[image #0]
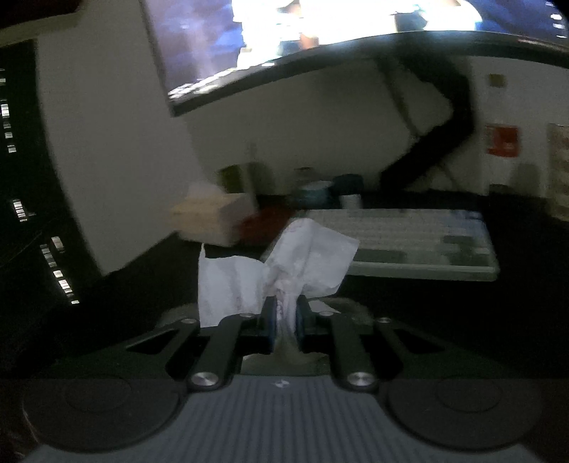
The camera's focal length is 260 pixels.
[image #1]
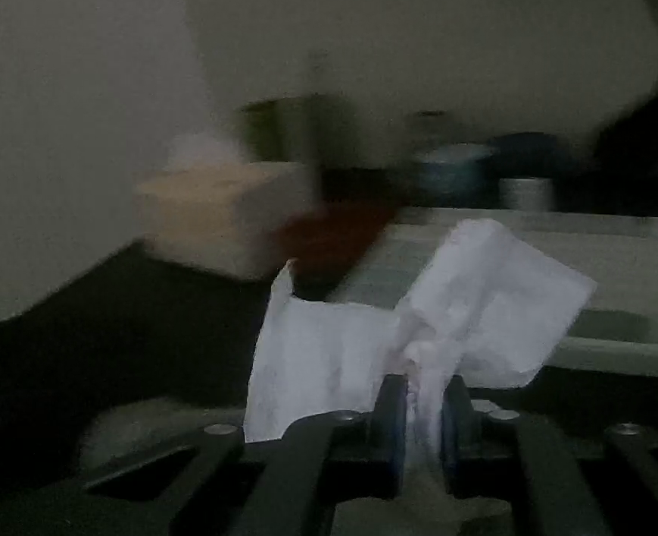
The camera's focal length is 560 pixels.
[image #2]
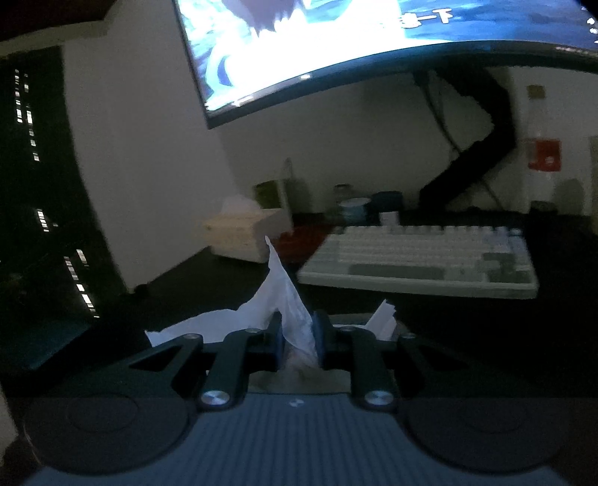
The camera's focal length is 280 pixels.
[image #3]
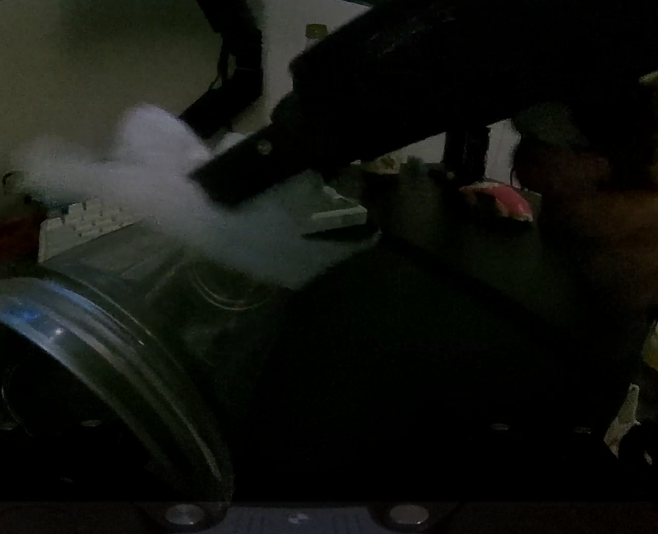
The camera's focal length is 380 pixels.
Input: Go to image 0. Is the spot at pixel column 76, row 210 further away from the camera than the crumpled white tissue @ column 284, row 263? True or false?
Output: true
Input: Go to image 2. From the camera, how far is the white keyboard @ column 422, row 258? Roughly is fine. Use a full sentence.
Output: The z-distance from the camera to the white keyboard @ column 422, row 258 is 0.32 m.
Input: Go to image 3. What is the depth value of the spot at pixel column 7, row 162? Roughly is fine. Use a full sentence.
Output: The spot at pixel column 7, row 162 has a depth from the camera of 0.37 m.
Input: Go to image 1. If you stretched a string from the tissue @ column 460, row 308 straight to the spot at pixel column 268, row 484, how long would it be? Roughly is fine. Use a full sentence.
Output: The tissue @ column 460, row 308 and the spot at pixel column 268, row 484 are 0.10 m apart.
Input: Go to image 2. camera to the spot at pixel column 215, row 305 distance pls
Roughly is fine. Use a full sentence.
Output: The estimated depth of the spot at pixel column 215, row 305 from the camera is 0.38 m.
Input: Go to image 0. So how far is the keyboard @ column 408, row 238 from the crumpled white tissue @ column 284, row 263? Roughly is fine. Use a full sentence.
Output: A straight line from the keyboard @ column 408, row 238 to the crumpled white tissue @ column 284, row 263 would be 0.22 m long.
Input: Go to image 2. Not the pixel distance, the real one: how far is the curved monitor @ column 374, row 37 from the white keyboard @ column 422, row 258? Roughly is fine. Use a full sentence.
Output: The vector from the curved monitor @ column 374, row 37 to the white keyboard @ column 422, row 258 has a length of 0.27 m.
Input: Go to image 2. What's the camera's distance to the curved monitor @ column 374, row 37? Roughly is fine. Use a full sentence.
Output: The distance from the camera to the curved monitor @ column 374, row 37 is 0.23 m.
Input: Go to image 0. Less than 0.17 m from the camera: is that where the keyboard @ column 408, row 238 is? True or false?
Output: false
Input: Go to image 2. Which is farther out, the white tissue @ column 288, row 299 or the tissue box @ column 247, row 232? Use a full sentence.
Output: Comparing the tissue box @ column 247, row 232 and the white tissue @ column 288, row 299, the more distant object is the tissue box.
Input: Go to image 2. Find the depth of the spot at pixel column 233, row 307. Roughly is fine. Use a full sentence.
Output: The camera sees the spot at pixel column 233, row 307 at a depth of 0.37 m.
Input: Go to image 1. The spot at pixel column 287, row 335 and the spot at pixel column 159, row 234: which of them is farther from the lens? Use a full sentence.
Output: Ranking the spot at pixel column 287, row 335 and the spot at pixel column 159, row 234 by depth, the farther comes out as the spot at pixel column 159, row 234.
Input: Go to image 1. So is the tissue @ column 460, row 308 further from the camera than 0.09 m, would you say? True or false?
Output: true
